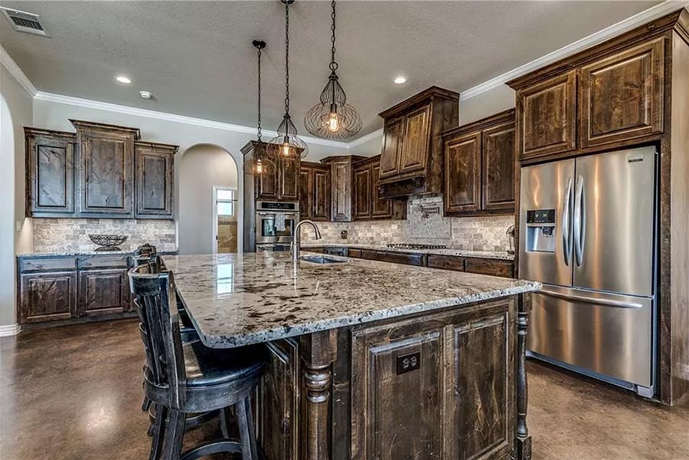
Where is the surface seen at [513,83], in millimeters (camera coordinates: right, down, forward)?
(1567, -1361, 3074)

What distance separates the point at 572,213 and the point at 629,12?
1685mm

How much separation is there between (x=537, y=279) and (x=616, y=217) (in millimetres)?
760

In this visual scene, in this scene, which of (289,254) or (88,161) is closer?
(289,254)

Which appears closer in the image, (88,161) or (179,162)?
(88,161)

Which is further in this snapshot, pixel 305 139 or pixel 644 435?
pixel 305 139

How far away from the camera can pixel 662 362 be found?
2.23m

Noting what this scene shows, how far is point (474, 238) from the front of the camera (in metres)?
4.14

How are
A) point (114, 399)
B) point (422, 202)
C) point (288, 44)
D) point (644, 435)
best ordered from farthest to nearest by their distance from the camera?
1. point (422, 202)
2. point (288, 44)
3. point (114, 399)
4. point (644, 435)

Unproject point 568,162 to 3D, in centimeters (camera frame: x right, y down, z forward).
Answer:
(182, -54, 269)

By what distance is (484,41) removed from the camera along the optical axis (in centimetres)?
307

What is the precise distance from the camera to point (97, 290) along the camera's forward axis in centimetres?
425

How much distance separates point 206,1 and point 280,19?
570mm

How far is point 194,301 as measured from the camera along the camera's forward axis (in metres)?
1.25

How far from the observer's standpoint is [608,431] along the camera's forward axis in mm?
1954

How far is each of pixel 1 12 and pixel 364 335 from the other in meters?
3.94

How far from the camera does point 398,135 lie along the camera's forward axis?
4.66m

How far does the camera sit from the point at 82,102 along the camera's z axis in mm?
4578

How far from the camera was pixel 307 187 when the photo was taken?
5.98m

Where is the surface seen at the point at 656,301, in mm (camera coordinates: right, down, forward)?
(2123, 487, 2254)

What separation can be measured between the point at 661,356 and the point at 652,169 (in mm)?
1270

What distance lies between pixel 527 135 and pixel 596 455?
95.2 inches

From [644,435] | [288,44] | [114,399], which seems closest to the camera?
[644,435]
